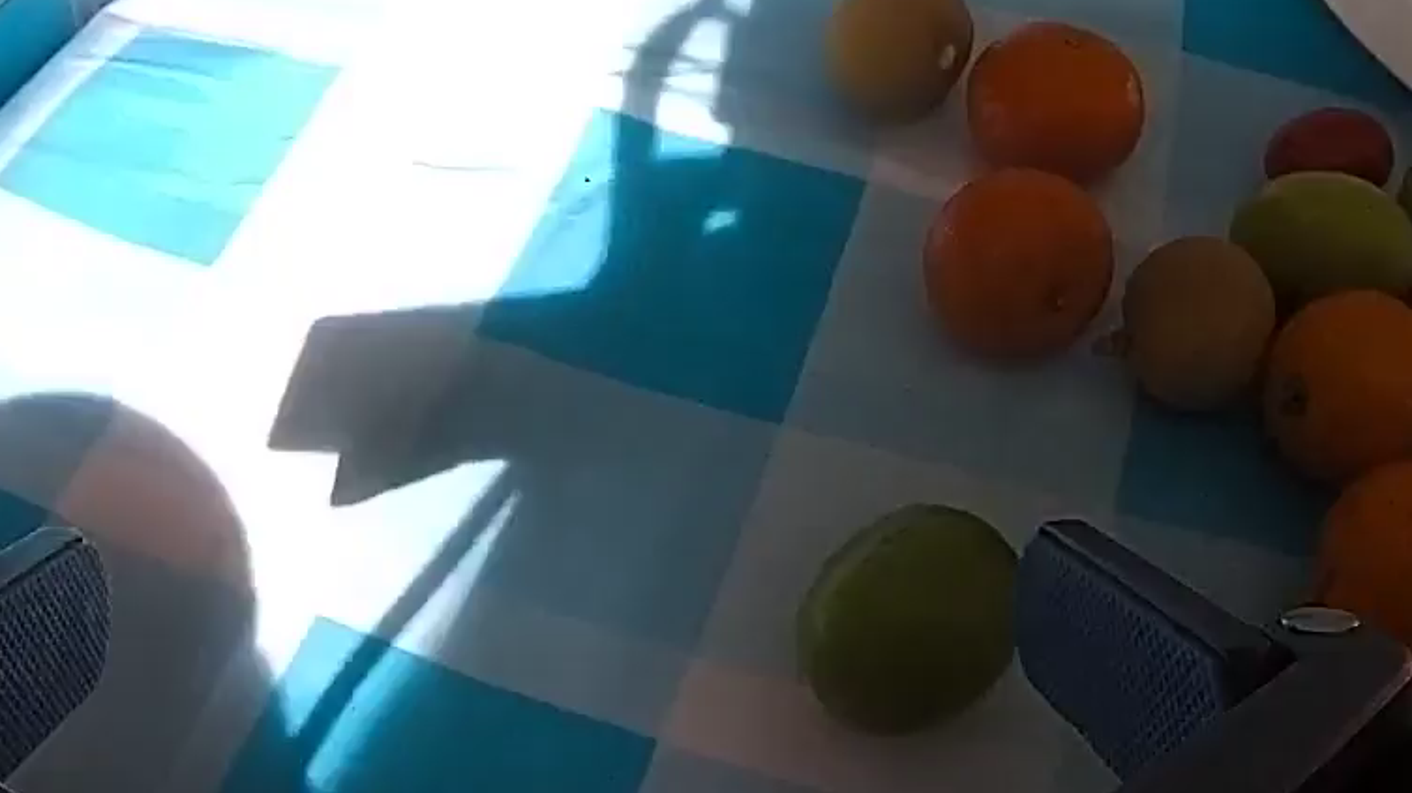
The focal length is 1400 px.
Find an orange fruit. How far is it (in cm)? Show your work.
Location: (1015, 248)
Edges: (1018, 169), (1018, 359)
Span in the image = 359 - 169 = 190 px
Physical span: about 3.1 cm
Distance from the camera = focal length * physical span / span in the image = 1400 * 3.1 / 190 = 22.8 cm
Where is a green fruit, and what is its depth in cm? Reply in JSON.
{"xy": [901, 628], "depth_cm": 17.7}
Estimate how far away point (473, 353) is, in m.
0.241
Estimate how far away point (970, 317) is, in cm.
22.1
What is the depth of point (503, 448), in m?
0.227
